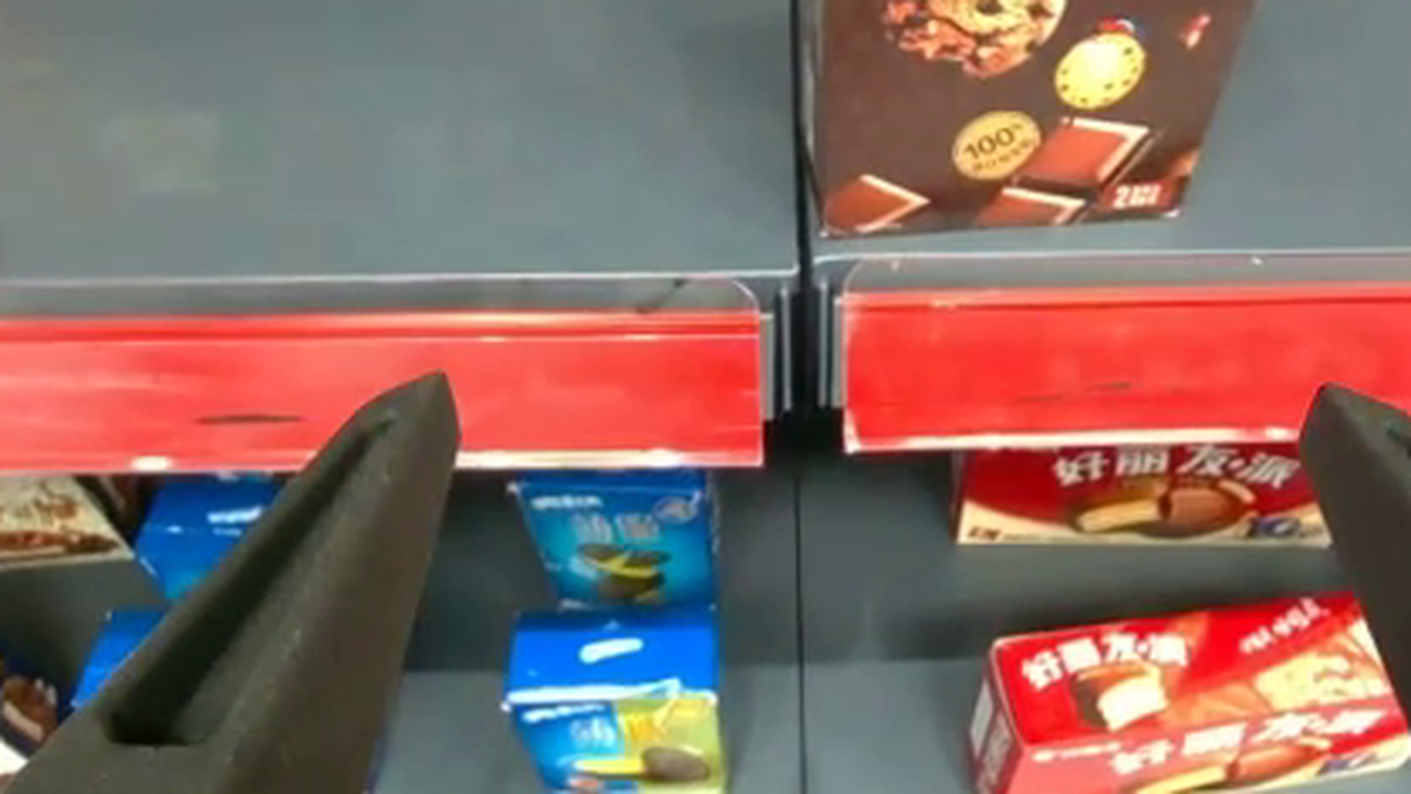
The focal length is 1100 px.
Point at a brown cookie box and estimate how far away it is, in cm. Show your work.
Pixel: (1034, 11)
Edges: (805, 38), (1237, 38)
Size in pixels = 1237 - 805 = 432 px
Real size ~ 9.3 cm
Depth = focal length * real size / size in pixels = 1100 * 9.3 / 432 = 23.7 cm
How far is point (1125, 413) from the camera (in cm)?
28.0
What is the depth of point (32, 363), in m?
0.28
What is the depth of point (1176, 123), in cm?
25.3
